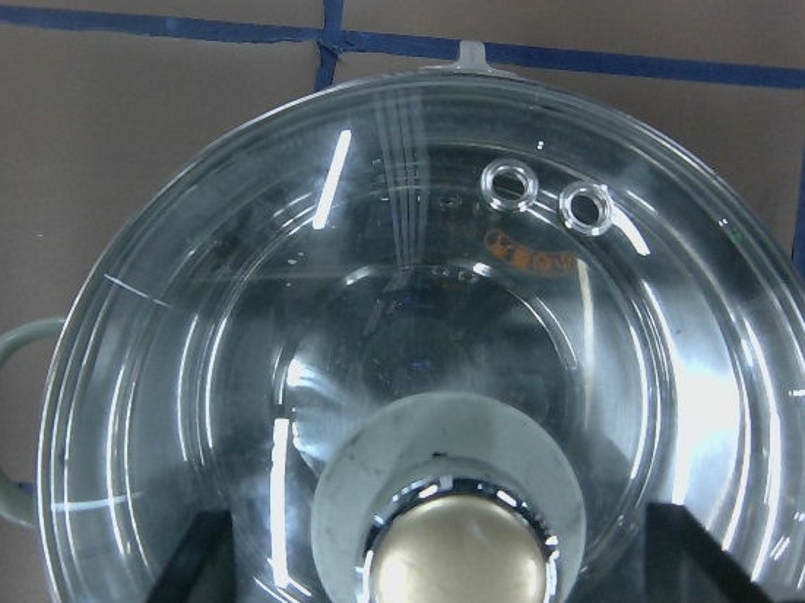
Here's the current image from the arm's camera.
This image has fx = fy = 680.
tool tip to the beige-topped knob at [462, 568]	2 centimeters
